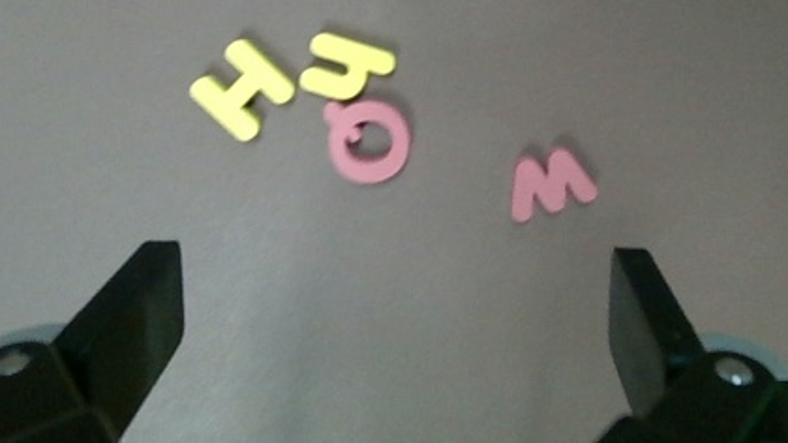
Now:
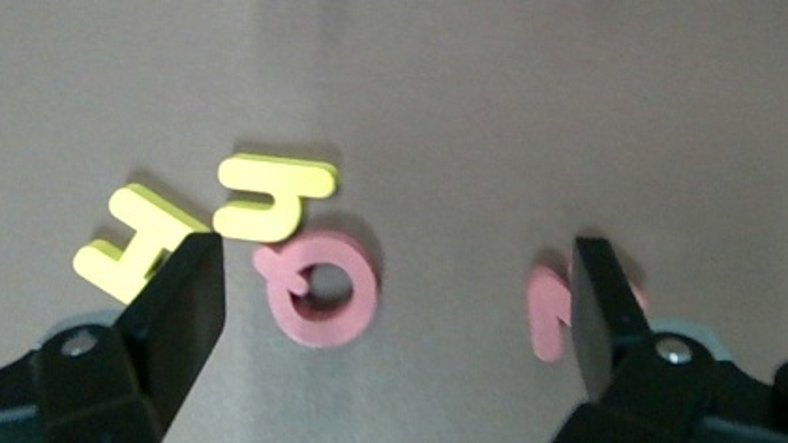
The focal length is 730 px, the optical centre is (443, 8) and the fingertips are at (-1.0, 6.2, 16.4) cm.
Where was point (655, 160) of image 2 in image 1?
[623, 94]
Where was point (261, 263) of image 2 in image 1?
[328, 114]
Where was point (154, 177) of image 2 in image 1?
[261, 38]
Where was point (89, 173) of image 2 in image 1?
[211, 28]
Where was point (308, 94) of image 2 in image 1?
[381, 2]
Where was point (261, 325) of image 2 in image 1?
[319, 161]
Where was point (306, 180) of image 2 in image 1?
[374, 59]
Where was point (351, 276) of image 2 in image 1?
[391, 135]
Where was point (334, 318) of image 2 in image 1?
[374, 163]
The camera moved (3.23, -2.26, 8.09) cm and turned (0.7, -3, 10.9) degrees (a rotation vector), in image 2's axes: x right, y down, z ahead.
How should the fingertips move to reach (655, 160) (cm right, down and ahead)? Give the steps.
Match in image 1: (623, 94)
Lens distortion: small
Without the rotation = (623, 94) rotated by (-0.7, 3, -10.9) degrees = (678, 65)
Disparity in y = 65 - 160 = -95 px
Pixels from centre = 65 - 8 = 57 px
Depth = (focal length · move down - pixels from centre · move ahead) / disparity = (730 · (-2.26) - 57 · 8.09) / (-95) = (-1649.8 - 461.13) / (-95) = -2110.93 / (-95) = 22.2 cm
Right of the camera = (x - centre x) · depth / focal length = (655 - 443) · 22.2 / 730 = 6.4 cm
Down from the camera = (y - centre y) · depth / focal length = (160 - 8) · 22.2 / 730 = 4.6 cm
From the fingertips = (right, down, depth) - fingertips = (6.4, 4.6, 22.2) - (-1.0, 6.2, 16.4) = (7.4, -1.6, 5.8) cm
Between the fingers? no
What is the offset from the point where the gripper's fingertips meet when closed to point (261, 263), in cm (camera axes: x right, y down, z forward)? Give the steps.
Match in image 1: (328, 114)
Lens distortion: small
Without the rotation = (328, 114) rotated by (-0.7, 3, -10.9) degrees = (389, 139)
Disparity in x = 389 - 261 = 128 px
Pixels from centre = 389 - 443 = -54 px
Depth = (focal length · move right - pixels from centre · move ahead) / disparity = (730 · 3.23 - (-54) · 8.09) / 128 = (2357.9 - (-436.86)) / 128 = 2794.76 / 128 = 21.8 cm
Right of the camera = (x - centre x) · depth / focal length = (261 - 443) · 21.8 / 730 = -5.4 cm
Down from the camera = (y - centre y) · depth / focal length = (263 - 8) · 21.8 / 730 = 7.6 cm
From the fingertips = (right, down, depth) - fingertips = (-5.4, 7.6, 21.8) - (-1.0, 6.2, 16.4) = (-4.4, 1.4, 5.4) cm
Between the fingers? no
